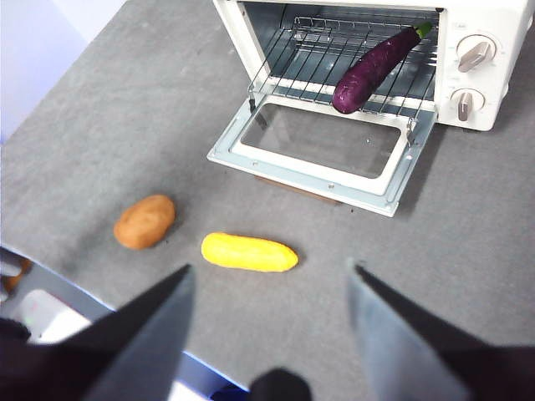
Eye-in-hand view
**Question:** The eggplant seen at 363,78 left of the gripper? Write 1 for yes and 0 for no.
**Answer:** 0

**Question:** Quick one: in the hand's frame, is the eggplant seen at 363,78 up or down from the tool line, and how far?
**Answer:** 4.3 cm up

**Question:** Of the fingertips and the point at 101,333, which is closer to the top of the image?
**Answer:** the fingertips

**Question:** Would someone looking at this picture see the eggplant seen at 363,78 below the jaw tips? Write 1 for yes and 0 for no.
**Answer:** 0

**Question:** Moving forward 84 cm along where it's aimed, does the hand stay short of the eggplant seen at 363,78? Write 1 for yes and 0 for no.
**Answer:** 0

